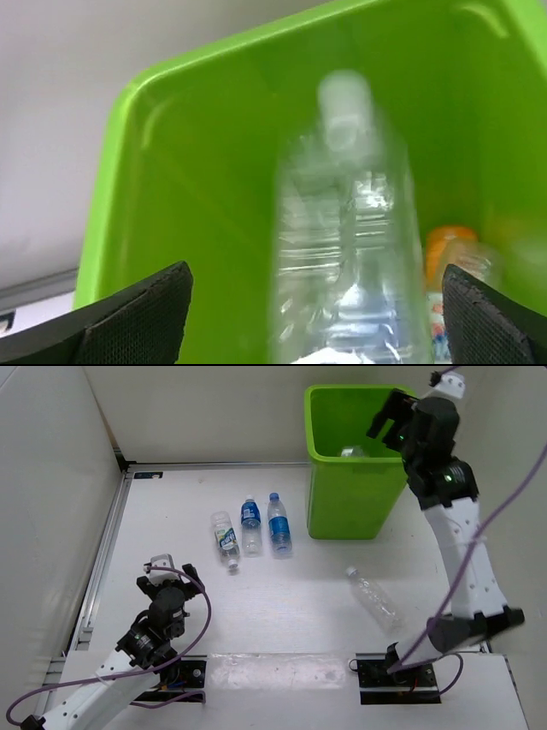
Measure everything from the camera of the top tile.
Q1. How much further along its pointing direction must the tool tip go to reach the level of the bin seen at (221,276)?
A1. About 12.2 cm

Q2. How far is the bin seen at (221,276) displaced sideways from the gripper fingers?
A2. Left: 8.8 cm

Q3. how far the orange-capped bottle seen at (437,245) from gripper fingers
A3. About 37.5 cm

